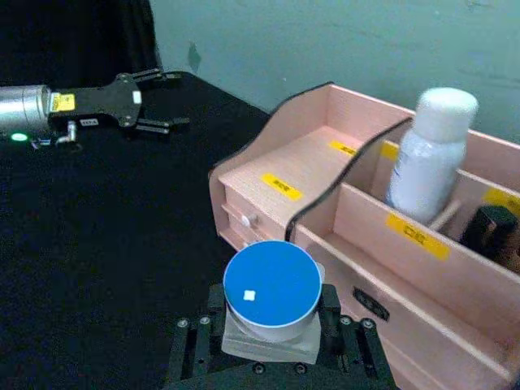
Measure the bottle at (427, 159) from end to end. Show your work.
Physical size ≈ 9.9 cm
Opposite edges: (407, 215), (455, 88)
Size in the image = √((455 − 407)² + (215 − 88)²) = 136 px
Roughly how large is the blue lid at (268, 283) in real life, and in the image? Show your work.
Physical size ≈ 4.4 cm
Opposite edges: (223, 283), (320, 283)
Size in the image = 320 − 223 = 97 px
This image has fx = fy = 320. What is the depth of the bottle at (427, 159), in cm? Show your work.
Depth = focal length × physical size ÷ size in the image = 320 × 9.9 ÷ 136 = 23.3 cm
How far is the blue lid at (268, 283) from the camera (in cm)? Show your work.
Depth = focal length × physical size ÷ size in the image = 320 × 4.4 ÷ 97 = 14.5 cm
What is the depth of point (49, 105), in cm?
34.8
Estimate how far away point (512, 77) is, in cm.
31.2
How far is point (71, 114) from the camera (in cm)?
34.6
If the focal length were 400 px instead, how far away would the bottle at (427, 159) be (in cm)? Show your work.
Depth = focal length × physical size ÷ size in the image = 400 × 9.9 ÷ 136 = 29.1 cm
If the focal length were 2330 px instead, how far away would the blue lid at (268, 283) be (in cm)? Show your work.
Depth = focal length × physical size ÷ size in the image = 2330 × 4.4 ÷ 97 = 105.7 cm
